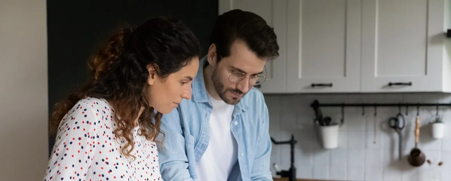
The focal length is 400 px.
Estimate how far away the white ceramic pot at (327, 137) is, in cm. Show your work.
Endpoints: (327, 125), (327, 149)
Actual span ≈ 14.7 cm
Span in pixels = 149 − 125 = 24 px
Depth = focal length × actual span / span in pixels = 400 × 14.7 / 24 = 245.0 cm
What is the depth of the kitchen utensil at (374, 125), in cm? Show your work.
Endpoints: (375, 106), (374, 144)
Actual span ≈ 22.7 cm
Span in pixels = √((375 − 374)² + (144 − 106)²) = 38 px
Depth = focal length × actual span / span in pixels = 400 × 22.7 / 38 = 238.9 cm
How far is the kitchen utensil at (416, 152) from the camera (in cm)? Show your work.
Endpoints: (418, 116), (409, 164)
Actual span ≈ 27.7 cm
Span in pixels = √((418 − 409)² + (164 − 116)²) = 49 px
Depth = focal length × actual span / span in pixels = 400 × 27.7 / 49 = 226.1 cm
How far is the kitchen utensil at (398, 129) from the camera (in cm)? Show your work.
Endpoints: (389, 118), (401, 158)
Actual span ≈ 24.4 cm
Span in pixels = √((401 − 389)² + (158 − 118)²) = 42 px
Depth = focal length × actual span / span in pixels = 400 × 24.4 / 42 = 232.4 cm
